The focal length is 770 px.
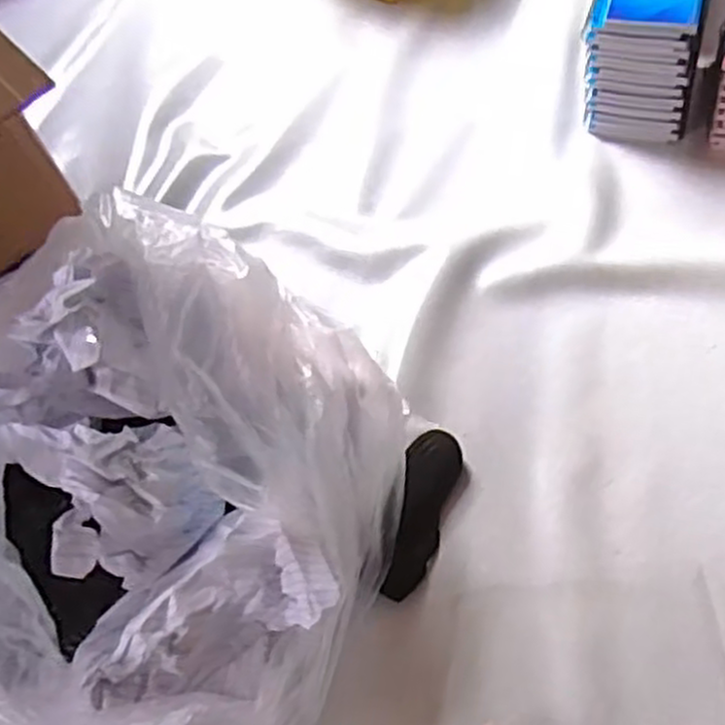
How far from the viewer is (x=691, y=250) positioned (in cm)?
63.0

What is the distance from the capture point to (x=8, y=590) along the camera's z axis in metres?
0.437

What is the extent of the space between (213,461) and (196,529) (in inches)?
2.40

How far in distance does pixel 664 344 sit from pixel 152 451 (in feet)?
1.260

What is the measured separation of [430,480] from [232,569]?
14.9cm

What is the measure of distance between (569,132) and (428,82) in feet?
0.564

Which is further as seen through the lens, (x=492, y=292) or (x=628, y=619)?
(x=492, y=292)

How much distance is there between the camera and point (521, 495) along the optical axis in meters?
0.537

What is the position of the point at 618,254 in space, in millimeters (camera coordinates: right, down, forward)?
(219, -93, 636)

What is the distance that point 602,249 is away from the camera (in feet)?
2.102

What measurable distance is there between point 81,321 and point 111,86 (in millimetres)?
500

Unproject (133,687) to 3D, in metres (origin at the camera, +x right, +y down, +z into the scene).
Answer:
(-0.118, 0.171, 0.429)

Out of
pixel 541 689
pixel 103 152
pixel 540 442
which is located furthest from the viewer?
pixel 103 152

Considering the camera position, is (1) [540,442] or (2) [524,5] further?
(2) [524,5]

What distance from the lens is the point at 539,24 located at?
82.6cm

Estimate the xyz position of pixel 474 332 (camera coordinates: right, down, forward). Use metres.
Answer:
(0.093, -0.024, 0.625)

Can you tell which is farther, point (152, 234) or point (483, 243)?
point (483, 243)

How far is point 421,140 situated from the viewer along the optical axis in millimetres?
776

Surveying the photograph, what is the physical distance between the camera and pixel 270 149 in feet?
2.631

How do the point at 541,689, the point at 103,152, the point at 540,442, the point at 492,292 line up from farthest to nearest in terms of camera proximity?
the point at 103,152 > the point at 492,292 > the point at 540,442 > the point at 541,689

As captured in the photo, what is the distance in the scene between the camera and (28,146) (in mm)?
631

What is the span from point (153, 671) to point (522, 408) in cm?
30.2

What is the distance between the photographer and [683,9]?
645mm
